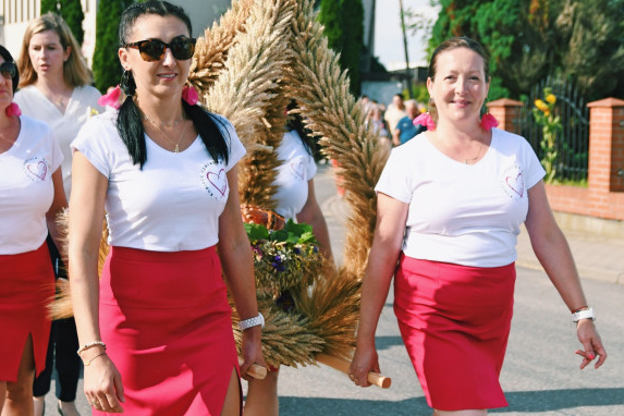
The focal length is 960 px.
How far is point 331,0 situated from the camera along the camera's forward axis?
124 feet

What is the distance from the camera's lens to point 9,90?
3919mm

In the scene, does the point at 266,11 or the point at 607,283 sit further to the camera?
the point at 607,283

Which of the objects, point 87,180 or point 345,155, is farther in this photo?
point 345,155

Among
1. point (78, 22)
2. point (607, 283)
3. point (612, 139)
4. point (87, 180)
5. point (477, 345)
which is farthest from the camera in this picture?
point (78, 22)

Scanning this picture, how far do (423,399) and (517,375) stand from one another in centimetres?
90

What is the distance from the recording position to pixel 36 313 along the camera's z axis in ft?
13.0

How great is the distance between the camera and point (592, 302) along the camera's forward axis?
30.6 ft

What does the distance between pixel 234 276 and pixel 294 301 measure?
0.63m

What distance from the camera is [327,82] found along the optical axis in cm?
382

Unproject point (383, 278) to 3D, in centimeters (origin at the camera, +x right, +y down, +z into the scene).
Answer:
(26, 25, 343)

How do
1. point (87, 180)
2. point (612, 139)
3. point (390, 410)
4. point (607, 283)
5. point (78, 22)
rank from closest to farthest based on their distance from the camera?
1. point (87, 180)
2. point (390, 410)
3. point (607, 283)
4. point (612, 139)
5. point (78, 22)

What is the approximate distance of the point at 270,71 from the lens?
12.0ft

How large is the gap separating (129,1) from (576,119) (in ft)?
83.4

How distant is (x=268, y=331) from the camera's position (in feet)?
11.3

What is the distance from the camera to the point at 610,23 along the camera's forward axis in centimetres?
1991

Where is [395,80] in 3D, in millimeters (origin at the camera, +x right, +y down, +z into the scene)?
(3866, -5904, 44355)

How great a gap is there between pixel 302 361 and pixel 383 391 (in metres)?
2.65

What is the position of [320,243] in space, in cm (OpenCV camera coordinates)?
(4, 16, 429)

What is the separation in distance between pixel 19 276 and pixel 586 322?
87.2 inches

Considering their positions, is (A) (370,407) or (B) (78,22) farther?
(B) (78,22)

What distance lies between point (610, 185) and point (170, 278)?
12574mm

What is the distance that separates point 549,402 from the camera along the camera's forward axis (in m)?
5.85
